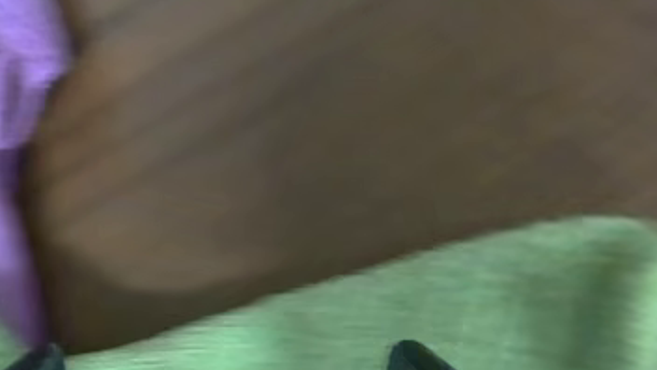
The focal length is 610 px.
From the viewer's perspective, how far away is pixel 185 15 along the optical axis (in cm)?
17.9

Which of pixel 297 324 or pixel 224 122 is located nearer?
pixel 297 324

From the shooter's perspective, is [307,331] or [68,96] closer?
[307,331]

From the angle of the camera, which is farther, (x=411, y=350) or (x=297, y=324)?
(x=297, y=324)

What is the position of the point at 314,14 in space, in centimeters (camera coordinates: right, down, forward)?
(-0.4, -4.8, 17.0)

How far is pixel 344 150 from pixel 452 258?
4.1cm

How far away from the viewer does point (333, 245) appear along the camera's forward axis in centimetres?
15.7

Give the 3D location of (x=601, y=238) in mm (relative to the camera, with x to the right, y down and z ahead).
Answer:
(55, 11, 136)

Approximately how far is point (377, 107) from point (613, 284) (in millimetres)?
66

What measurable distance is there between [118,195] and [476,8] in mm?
110

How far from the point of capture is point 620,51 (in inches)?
6.05

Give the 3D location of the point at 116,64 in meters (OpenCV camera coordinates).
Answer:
(-0.066, -0.038, 0.180)

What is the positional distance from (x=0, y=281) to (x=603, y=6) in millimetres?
171

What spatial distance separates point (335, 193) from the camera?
0.16m

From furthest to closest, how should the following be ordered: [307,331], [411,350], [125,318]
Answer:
[125,318] → [307,331] → [411,350]

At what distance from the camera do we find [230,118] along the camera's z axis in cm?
16.9

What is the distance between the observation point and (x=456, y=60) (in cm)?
16.0

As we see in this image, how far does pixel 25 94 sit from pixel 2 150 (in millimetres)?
19

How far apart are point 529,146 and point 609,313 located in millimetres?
42

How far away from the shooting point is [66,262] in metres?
0.17

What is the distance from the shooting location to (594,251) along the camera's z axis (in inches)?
5.31

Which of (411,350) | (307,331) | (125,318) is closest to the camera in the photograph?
(411,350)

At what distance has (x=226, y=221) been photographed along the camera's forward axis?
163 mm
